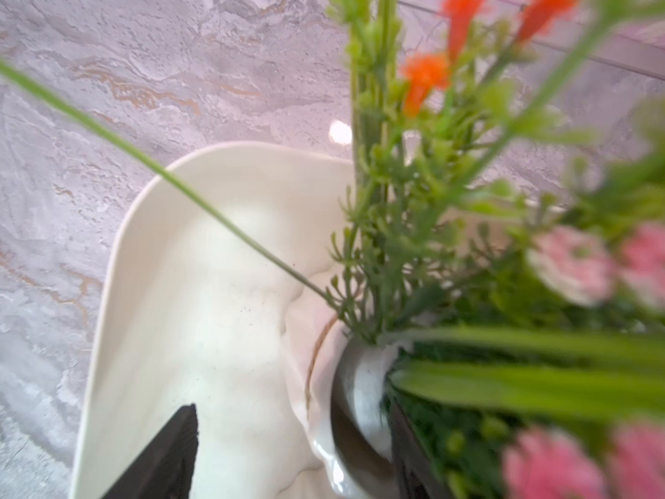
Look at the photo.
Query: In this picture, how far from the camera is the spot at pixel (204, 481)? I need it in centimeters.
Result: Around 17.2 cm.
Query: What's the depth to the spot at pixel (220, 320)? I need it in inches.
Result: Around 6.9 in.
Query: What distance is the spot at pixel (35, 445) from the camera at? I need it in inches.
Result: Around 6.1 in.
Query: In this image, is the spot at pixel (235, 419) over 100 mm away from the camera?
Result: Yes.
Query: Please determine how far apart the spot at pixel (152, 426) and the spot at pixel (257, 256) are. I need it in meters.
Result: Around 0.109 m.
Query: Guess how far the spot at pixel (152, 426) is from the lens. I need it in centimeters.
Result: Around 16.5 cm.
